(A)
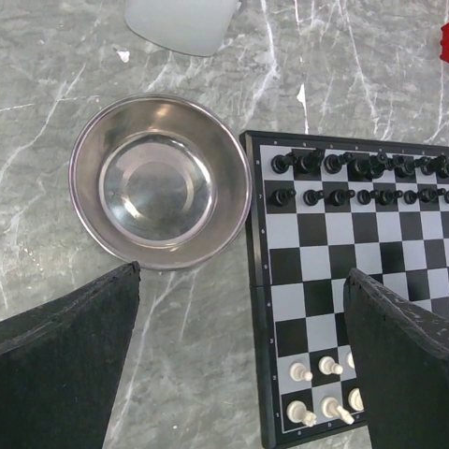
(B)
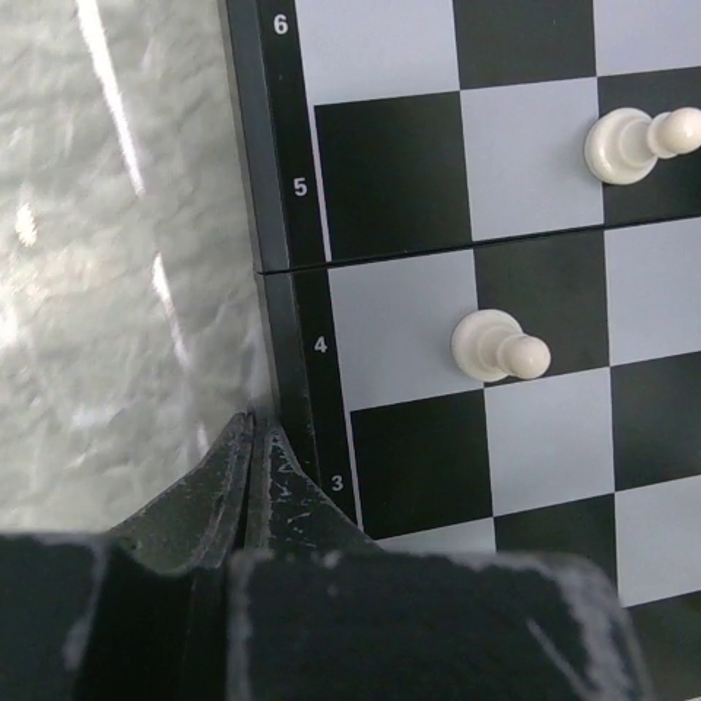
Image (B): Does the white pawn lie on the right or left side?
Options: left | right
right
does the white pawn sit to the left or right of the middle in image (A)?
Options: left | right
right
